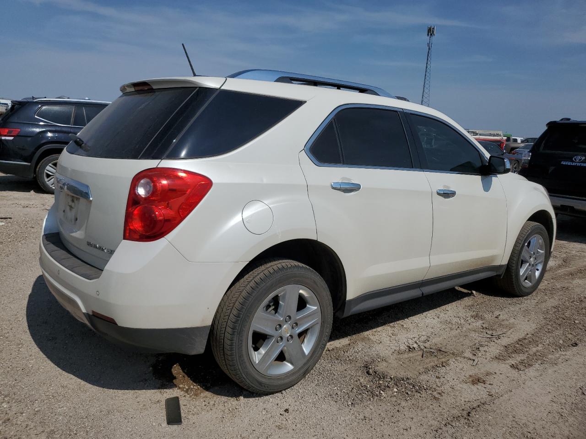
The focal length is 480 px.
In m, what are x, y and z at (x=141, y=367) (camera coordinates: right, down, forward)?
(-0.98, 0.96, 3.13)

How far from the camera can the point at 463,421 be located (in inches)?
106

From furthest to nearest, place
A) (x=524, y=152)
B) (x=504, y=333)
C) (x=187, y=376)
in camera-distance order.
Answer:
(x=524, y=152)
(x=504, y=333)
(x=187, y=376)

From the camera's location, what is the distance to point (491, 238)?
13.7 feet

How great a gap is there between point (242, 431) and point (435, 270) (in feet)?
6.41

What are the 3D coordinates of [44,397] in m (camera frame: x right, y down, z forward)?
(-1.41, 1.01, 2.73)

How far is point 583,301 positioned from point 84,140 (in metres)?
4.69

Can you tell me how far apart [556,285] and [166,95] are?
4.61 metres

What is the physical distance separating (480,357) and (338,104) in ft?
6.81

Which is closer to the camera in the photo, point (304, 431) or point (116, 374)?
point (304, 431)

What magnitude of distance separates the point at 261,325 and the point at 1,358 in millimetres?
1797

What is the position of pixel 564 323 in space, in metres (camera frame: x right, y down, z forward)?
(2.34, 0.90, 4.17)

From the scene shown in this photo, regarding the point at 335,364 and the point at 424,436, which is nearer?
the point at 424,436

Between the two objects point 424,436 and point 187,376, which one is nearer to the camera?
point 424,436

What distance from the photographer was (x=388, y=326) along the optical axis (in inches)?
158

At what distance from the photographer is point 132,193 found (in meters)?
2.42

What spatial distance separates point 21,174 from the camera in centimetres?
895

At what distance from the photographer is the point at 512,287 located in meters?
4.67

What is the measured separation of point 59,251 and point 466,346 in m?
2.94

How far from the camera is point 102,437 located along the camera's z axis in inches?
95.0

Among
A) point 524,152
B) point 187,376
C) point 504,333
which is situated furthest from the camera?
point 524,152

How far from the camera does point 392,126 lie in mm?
3562

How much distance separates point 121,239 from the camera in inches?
95.4
